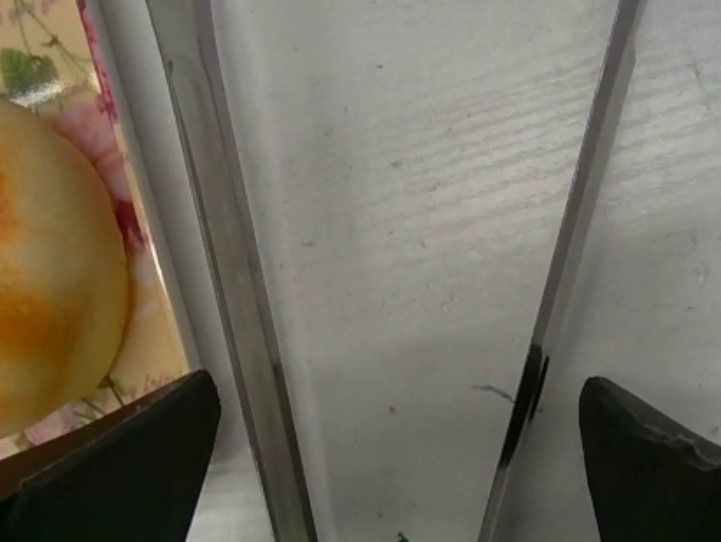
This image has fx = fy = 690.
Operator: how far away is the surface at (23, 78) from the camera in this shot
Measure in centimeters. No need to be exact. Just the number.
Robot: 19
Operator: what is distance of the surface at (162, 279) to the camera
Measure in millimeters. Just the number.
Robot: 170
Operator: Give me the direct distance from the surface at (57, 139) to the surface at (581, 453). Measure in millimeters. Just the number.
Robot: 141
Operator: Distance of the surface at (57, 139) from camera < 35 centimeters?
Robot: Yes
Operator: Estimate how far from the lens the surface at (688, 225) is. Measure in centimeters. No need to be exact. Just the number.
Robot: 14
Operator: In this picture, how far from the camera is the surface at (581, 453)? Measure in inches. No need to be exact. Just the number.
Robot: 6
